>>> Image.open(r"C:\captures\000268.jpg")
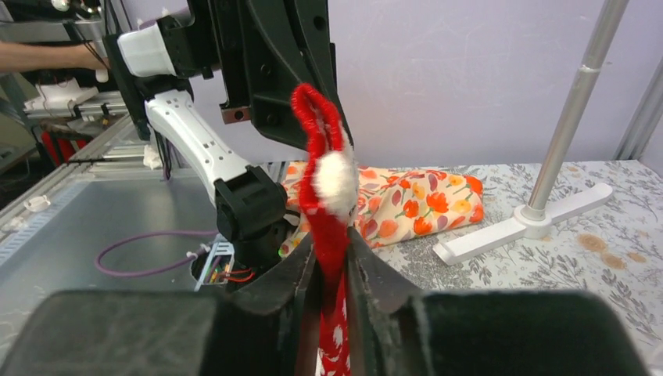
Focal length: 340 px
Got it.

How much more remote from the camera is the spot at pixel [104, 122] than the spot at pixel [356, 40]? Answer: 47.5 centimeters
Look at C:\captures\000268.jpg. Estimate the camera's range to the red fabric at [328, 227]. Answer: 9.8 centimeters
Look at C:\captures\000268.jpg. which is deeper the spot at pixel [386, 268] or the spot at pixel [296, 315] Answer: the spot at pixel [386, 268]
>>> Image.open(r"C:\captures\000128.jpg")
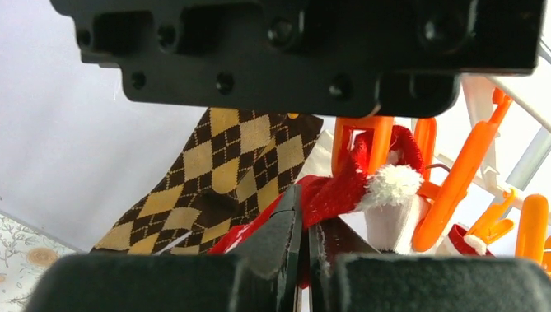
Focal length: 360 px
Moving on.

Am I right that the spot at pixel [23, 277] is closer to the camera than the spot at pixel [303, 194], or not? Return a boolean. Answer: false
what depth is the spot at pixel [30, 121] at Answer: 56.0 centimeters
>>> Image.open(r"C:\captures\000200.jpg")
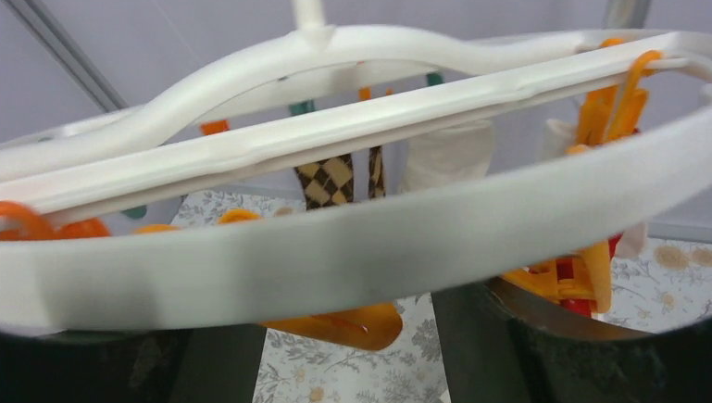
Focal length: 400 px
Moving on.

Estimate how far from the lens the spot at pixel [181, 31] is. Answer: 53.5 centimeters
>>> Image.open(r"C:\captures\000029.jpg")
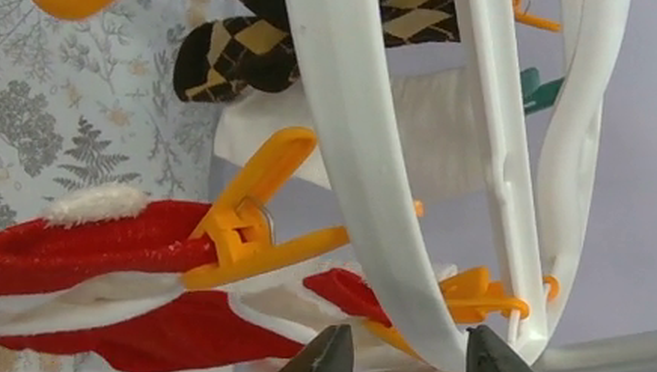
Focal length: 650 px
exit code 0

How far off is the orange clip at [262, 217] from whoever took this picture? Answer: 17.1 centimeters
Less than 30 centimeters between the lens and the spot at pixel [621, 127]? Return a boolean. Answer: false
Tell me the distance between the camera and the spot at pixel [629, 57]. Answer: 47.1 centimeters
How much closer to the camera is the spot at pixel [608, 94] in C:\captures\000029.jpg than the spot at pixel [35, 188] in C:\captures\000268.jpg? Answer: 25.5 centimeters
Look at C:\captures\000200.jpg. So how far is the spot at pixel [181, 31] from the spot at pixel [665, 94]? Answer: 59.3 centimeters
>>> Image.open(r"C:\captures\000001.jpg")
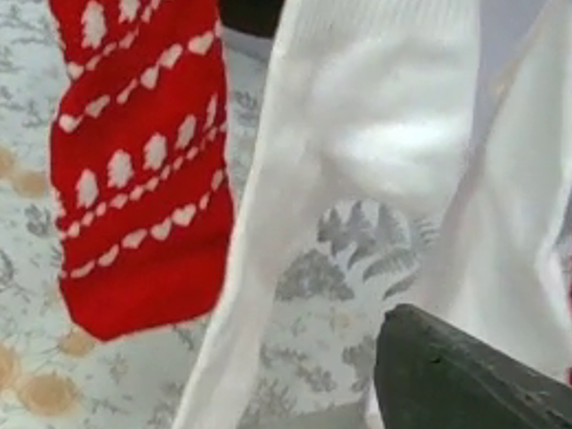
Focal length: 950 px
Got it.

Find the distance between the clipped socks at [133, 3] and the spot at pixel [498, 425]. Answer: 20.7 centimeters
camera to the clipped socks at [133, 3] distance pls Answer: 28.4 centimeters
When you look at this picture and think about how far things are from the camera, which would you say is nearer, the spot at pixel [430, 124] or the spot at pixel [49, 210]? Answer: the spot at pixel [430, 124]
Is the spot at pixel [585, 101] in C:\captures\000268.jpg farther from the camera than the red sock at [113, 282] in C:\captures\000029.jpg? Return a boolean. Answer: true
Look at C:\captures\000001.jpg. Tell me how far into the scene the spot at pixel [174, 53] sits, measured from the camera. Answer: 31.5 centimeters
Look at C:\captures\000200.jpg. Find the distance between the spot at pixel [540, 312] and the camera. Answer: 8.1 centimeters
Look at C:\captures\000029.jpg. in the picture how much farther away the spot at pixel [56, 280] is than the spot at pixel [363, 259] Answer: 2.9 centimeters
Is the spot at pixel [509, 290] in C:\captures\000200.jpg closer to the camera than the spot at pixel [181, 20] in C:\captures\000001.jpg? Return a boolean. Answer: true
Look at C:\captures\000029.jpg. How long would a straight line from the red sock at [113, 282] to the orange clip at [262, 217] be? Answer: 4.1 centimeters
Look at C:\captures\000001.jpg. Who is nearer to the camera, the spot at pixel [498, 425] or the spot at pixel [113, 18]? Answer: the spot at pixel [498, 425]
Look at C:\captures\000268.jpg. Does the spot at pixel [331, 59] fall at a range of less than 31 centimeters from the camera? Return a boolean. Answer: true
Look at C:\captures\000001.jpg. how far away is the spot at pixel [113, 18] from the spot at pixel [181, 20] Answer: 3.4 centimeters
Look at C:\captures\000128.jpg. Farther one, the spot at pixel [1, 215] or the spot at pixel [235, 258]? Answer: the spot at pixel [1, 215]
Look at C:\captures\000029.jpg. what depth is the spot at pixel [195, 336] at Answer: 22.3 centimeters
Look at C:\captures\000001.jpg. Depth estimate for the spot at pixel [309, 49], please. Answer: 26.6 centimeters
